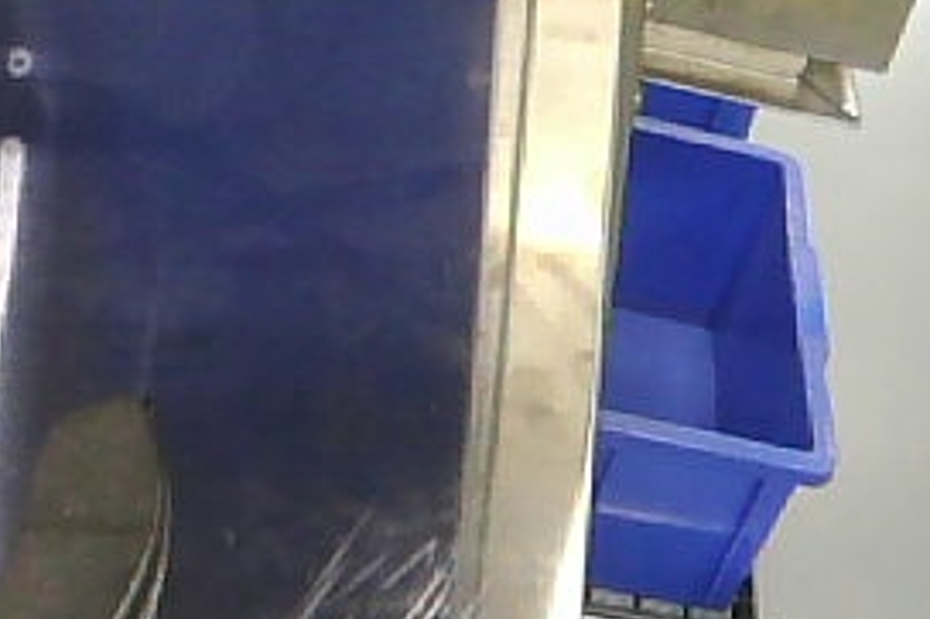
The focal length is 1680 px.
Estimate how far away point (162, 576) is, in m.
0.43
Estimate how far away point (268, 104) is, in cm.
60.5
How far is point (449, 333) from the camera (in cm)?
52.2
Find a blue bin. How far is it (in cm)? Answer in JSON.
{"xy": [712, 439], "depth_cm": 107.2}
